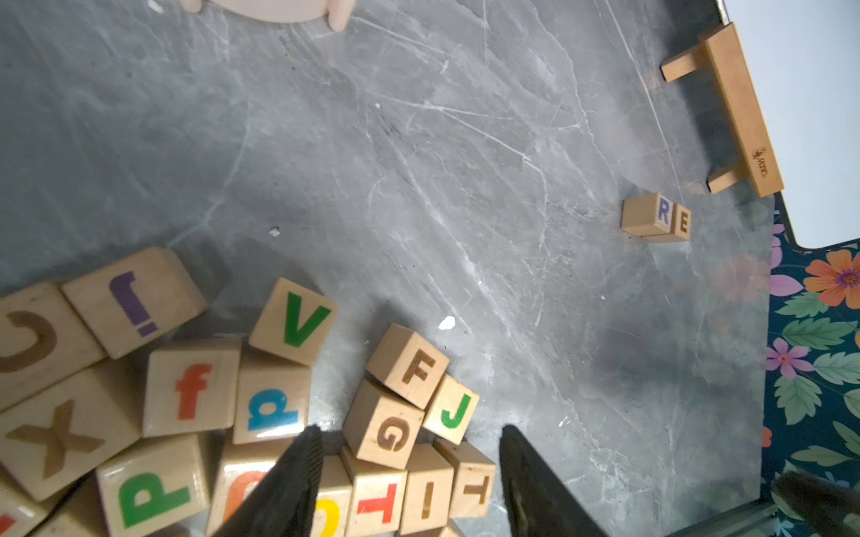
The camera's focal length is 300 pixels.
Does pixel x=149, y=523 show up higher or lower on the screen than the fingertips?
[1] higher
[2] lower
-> [2] lower
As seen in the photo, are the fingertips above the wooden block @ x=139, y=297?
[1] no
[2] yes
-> [1] no
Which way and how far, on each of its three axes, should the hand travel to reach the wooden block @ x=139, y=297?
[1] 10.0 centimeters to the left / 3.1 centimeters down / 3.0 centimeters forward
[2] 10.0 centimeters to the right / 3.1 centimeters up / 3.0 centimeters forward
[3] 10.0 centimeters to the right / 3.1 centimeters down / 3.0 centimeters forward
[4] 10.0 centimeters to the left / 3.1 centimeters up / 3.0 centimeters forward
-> [4] 10.0 centimeters to the left / 3.1 centimeters up / 3.0 centimeters forward
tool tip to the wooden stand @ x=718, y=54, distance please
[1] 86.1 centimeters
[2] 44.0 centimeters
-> [2] 44.0 centimeters
